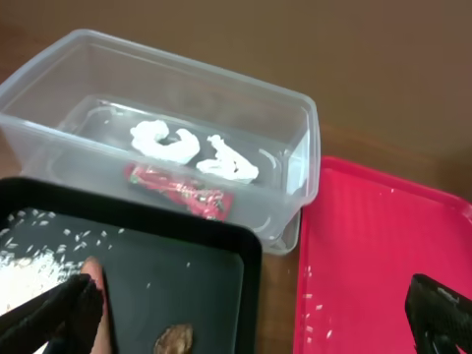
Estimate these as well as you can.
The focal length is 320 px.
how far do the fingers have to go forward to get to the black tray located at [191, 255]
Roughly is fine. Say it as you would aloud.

eight inches

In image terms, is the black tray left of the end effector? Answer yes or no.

yes

